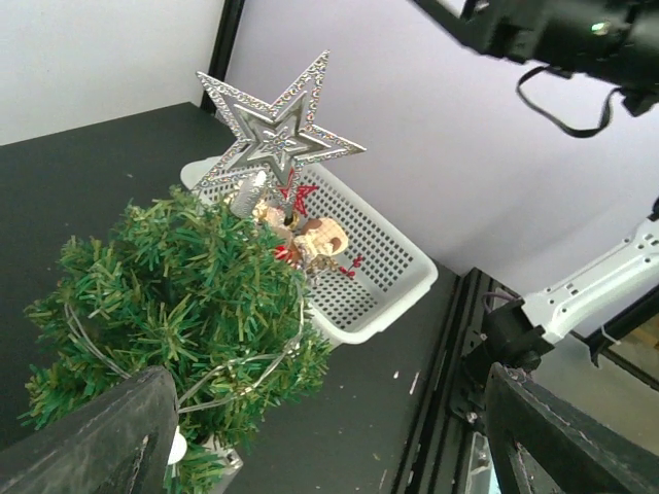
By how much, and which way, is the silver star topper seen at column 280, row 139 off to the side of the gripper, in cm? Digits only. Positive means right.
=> -2.8
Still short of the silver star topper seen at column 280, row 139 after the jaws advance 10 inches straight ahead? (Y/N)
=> N
